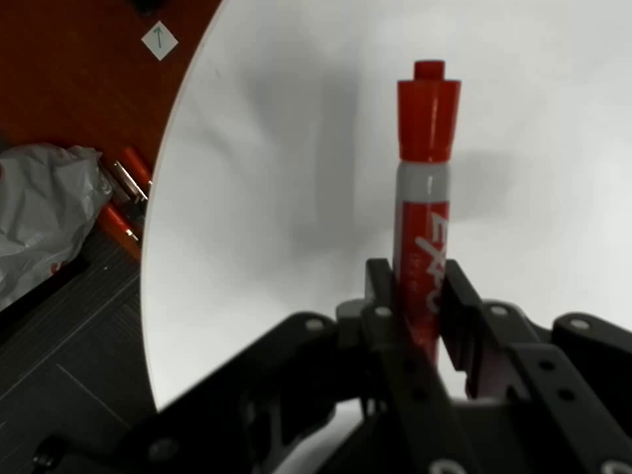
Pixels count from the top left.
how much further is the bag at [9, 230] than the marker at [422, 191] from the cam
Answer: It's 63.9 cm farther away.
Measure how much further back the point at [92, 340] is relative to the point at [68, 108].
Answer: That's about 17.8 cm.
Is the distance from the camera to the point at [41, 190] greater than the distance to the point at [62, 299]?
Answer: No.
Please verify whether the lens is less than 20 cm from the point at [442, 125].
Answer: Yes.
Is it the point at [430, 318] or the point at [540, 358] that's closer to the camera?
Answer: The nearer one is the point at [540, 358].
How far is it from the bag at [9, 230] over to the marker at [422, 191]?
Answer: 82.4 cm
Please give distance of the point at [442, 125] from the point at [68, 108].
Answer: Close to 97.6 cm.
